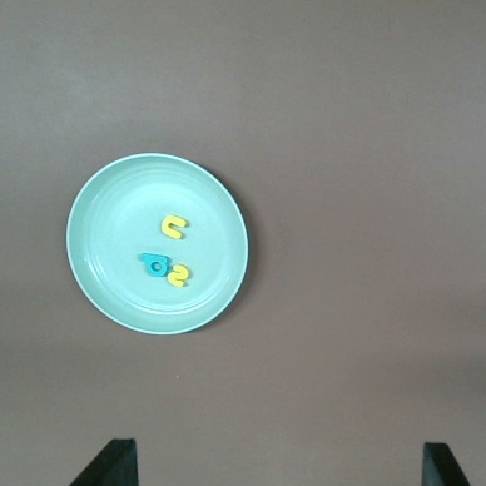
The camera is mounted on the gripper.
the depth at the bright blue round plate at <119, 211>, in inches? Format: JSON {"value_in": 21.2}
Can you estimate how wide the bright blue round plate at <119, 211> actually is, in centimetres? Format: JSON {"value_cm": 19.8}
